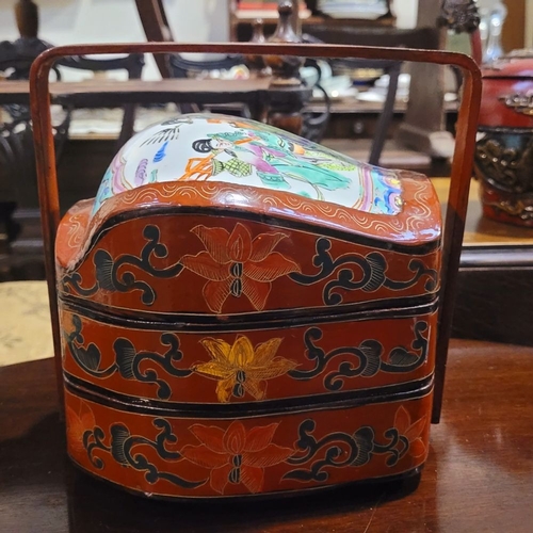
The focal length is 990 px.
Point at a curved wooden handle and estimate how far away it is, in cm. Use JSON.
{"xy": [273, 49], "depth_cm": 62.2}
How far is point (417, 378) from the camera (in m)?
0.635
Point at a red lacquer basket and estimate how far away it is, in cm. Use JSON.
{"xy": [252, 316], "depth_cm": 59.4}
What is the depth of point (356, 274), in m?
0.597
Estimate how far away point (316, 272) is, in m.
0.592
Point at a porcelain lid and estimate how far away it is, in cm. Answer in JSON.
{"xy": [248, 163], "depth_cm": 61.7}
